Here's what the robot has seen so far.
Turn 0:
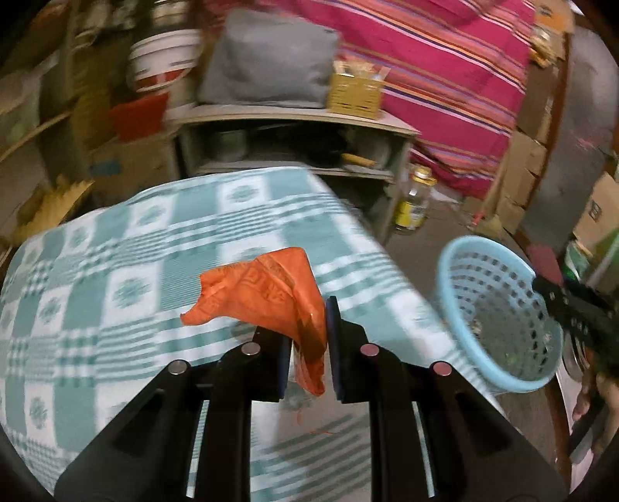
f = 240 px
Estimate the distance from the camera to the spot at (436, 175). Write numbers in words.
one thousand one hundred ninety millimetres
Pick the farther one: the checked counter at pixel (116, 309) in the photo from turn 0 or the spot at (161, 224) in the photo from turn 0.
the spot at (161, 224) in the photo from turn 0
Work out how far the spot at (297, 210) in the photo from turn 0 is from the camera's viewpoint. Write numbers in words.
three hundred forty-four millimetres
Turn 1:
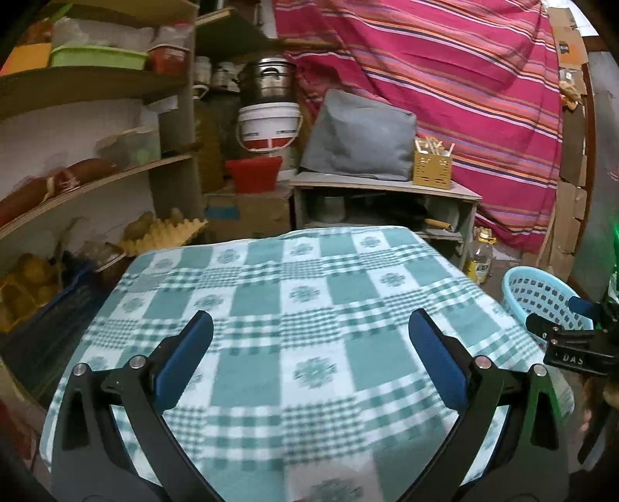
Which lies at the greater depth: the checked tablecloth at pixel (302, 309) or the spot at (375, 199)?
the spot at (375, 199)
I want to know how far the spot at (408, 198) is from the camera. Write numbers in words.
one thousand forty-eight millimetres
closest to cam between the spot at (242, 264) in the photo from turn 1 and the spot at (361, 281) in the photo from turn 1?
the spot at (361, 281) in the photo from turn 1
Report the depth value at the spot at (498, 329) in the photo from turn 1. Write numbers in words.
two hundred fifty-three millimetres
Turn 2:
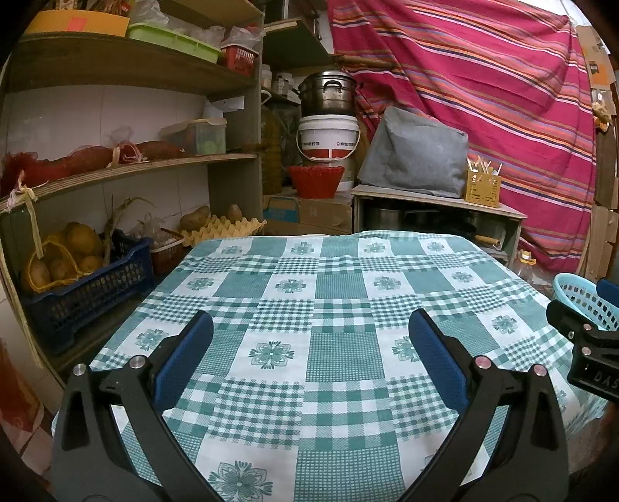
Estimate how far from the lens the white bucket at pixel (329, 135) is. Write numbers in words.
nine hundred ninety-eight millimetres
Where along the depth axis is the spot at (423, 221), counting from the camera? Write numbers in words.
one thousand eighty-two millimetres
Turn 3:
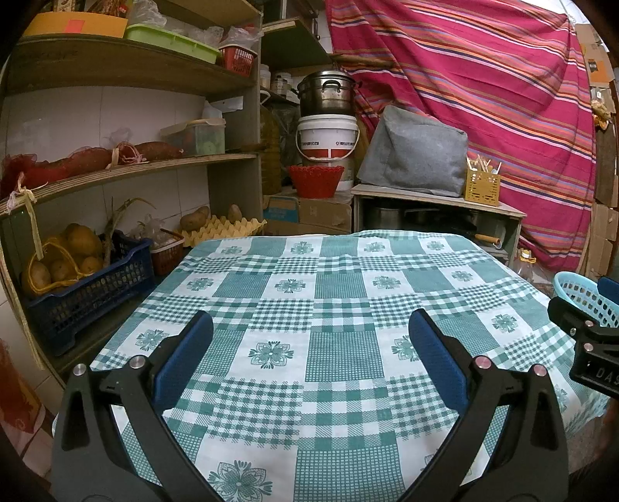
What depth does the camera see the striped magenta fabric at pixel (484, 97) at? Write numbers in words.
eight hundred twenty millimetres
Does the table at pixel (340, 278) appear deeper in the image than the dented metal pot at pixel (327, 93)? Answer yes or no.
no
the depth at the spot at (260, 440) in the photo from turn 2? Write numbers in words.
one hundred forty-one millimetres
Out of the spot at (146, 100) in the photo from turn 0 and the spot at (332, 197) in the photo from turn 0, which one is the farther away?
the spot at (146, 100) in the photo from turn 0
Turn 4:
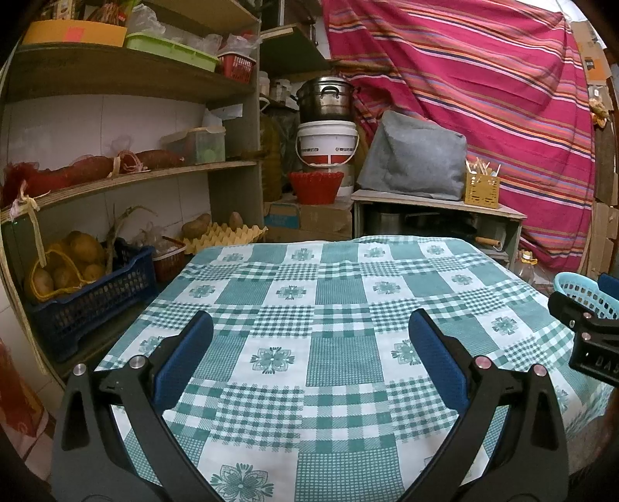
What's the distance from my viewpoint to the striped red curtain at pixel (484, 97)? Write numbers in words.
eight hundred twenty-six millimetres
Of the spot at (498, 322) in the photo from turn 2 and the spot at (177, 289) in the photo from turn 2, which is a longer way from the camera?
the spot at (177, 289) in the photo from turn 2
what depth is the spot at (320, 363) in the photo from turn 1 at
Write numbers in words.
two hundred fifty-six millimetres
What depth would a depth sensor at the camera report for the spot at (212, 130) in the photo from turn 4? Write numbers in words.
six hundred twenty millimetres
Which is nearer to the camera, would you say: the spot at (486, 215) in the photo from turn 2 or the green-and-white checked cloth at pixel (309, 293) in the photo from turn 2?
the green-and-white checked cloth at pixel (309, 293) in the photo from turn 2
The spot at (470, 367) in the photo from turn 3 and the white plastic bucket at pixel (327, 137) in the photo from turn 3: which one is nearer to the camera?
the spot at (470, 367) in the photo from turn 3
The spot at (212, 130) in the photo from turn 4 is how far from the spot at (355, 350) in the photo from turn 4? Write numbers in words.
six hundred eighty-six millimetres
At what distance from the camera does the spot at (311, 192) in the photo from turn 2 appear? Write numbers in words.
nine hundred nine millimetres
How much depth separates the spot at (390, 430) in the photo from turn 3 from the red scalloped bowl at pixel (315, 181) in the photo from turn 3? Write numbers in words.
seven hundred forty-four millimetres
